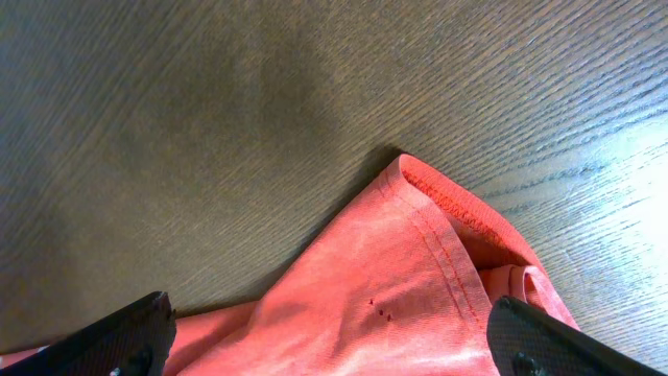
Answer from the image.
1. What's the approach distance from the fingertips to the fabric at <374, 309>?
Approx. 7cm.
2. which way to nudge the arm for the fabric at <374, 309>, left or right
Right.
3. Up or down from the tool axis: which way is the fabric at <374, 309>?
Down.
